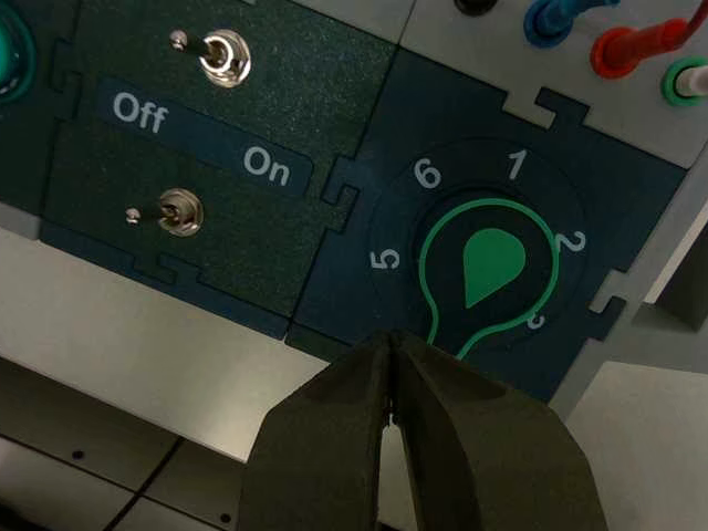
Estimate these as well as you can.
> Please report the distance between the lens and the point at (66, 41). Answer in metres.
0.155
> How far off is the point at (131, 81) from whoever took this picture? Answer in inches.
6.2
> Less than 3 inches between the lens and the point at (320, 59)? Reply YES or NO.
NO.
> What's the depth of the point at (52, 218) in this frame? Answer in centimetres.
17.4
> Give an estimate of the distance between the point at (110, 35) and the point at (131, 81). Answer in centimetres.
1.5
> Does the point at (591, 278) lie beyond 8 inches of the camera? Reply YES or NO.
NO.
